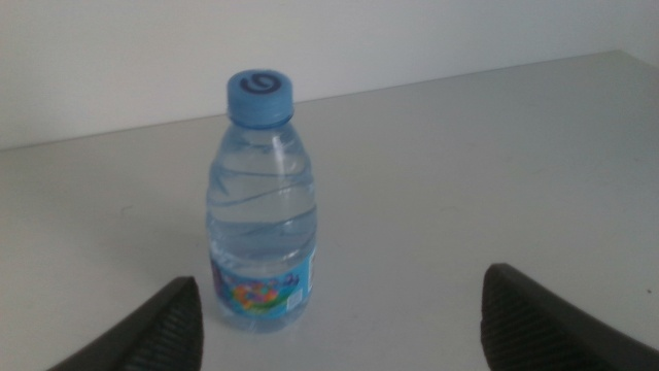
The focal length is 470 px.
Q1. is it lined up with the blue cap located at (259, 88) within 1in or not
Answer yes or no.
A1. No

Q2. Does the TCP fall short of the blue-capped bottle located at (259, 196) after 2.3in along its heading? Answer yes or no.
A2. Yes

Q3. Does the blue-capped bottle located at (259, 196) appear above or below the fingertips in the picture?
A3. Above

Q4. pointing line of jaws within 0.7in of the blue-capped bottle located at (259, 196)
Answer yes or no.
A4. No

